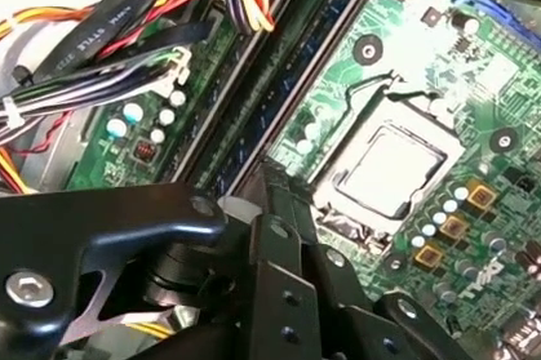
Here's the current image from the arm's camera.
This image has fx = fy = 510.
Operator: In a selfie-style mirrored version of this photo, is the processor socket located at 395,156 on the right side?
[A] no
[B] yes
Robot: A
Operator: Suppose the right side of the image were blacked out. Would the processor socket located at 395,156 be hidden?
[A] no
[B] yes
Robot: B
